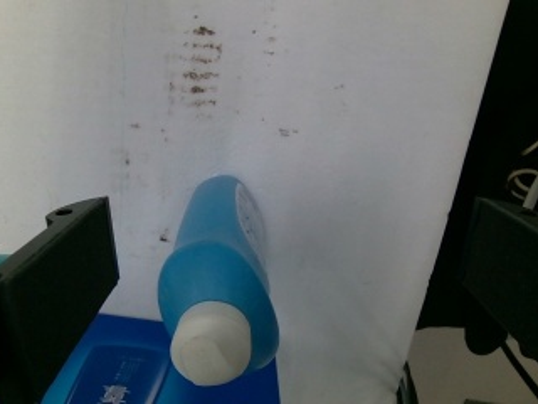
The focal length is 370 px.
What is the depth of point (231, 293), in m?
0.160
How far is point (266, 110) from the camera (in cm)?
30.5
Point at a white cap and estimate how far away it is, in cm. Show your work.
Pixel: (212, 335)
Opposite edges: (172, 343), (251, 343)
Size in the image = 251 − 172 = 79 px
True size ≈ 3.2 cm
Distance from the camera = focal length × true size / size in the image = 370 × 3.2 / 79 = 15.0 cm
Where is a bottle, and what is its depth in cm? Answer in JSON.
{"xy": [217, 310], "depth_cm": 15.1}
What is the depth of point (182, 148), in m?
0.312
